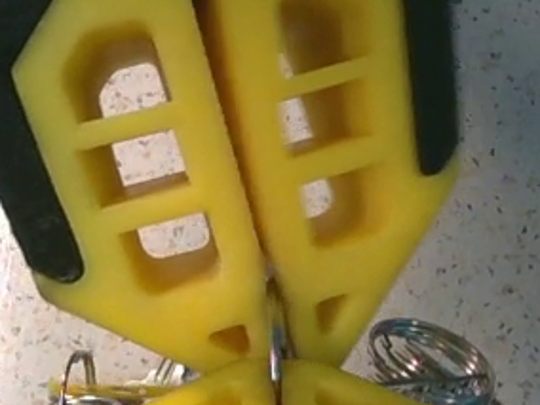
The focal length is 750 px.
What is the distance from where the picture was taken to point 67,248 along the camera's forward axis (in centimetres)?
8.6

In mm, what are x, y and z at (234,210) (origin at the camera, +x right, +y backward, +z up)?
(-4, -88, -1)

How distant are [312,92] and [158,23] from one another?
0.020 meters

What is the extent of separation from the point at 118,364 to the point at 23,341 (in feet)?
0.113

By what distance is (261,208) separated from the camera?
8.9cm

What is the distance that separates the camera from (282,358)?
93 millimetres

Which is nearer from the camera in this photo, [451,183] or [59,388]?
[451,183]

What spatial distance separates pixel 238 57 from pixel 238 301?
30mm

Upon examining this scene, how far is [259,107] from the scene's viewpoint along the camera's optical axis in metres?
0.084

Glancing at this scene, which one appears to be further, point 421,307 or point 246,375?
point 421,307

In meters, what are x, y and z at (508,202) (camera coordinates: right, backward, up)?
(0.089, -0.279, 0.000)

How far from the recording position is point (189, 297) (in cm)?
9.2

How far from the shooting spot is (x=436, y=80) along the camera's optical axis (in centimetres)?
8.8

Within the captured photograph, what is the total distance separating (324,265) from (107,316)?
27mm

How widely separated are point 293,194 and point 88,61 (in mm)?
28

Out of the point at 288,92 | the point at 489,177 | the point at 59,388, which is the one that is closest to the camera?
the point at 288,92

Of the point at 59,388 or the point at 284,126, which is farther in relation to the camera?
the point at 59,388

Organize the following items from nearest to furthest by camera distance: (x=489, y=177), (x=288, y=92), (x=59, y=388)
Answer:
(x=288, y=92) < (x=59, y=388) < (x=489, y=177)

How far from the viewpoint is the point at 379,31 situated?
0.083 metres

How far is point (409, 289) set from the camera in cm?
27.2

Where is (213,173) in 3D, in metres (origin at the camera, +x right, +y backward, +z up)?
(-0.006, -0.085, 0.003)

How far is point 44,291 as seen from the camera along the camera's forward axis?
88 millimetres
